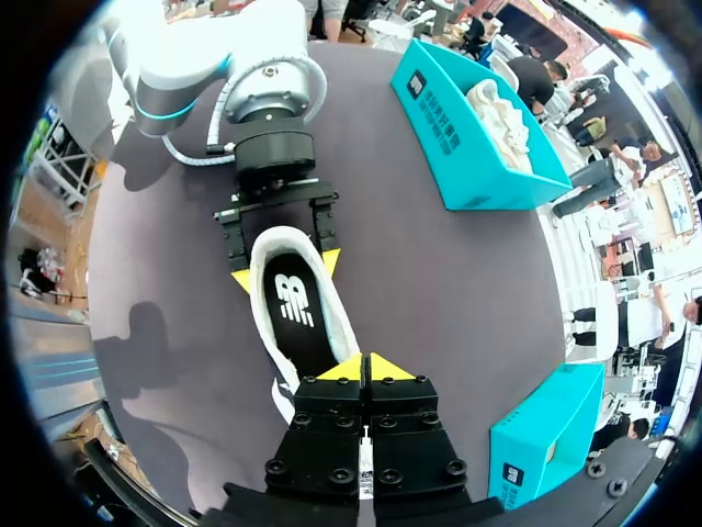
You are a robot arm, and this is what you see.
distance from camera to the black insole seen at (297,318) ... 23 centimetres
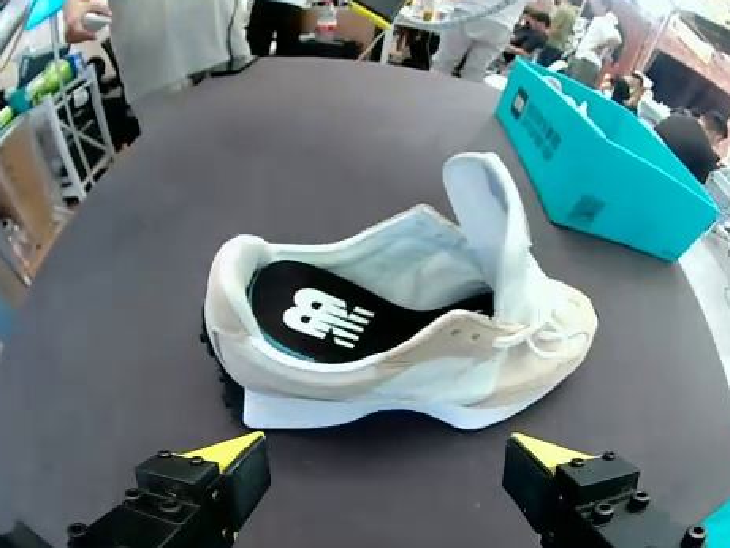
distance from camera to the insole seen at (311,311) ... 18 centimetres
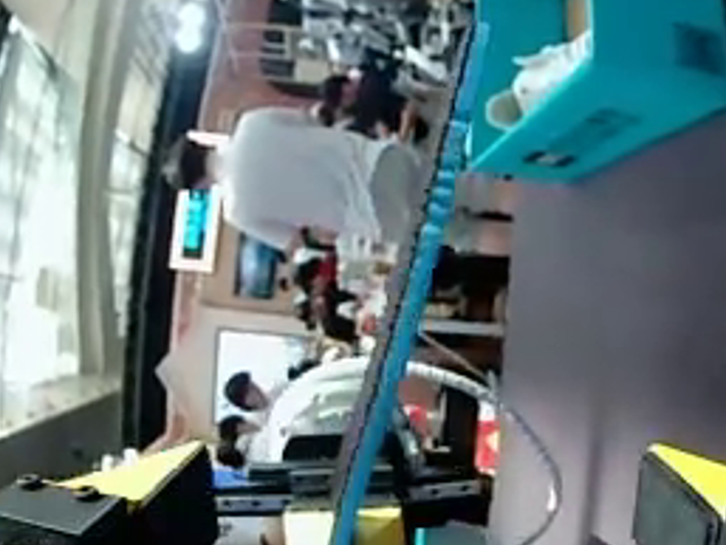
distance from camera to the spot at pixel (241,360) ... 703 centimetres
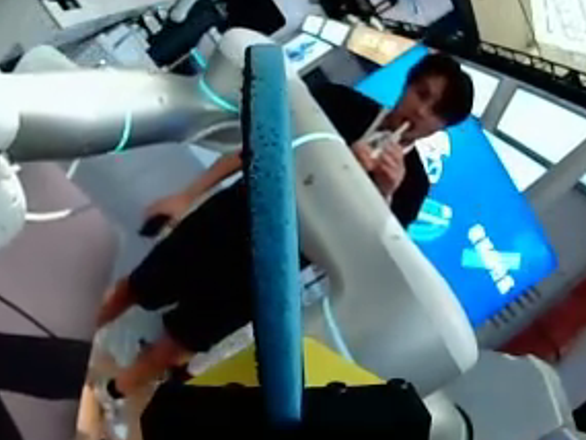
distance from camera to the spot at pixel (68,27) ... 213 centimetres
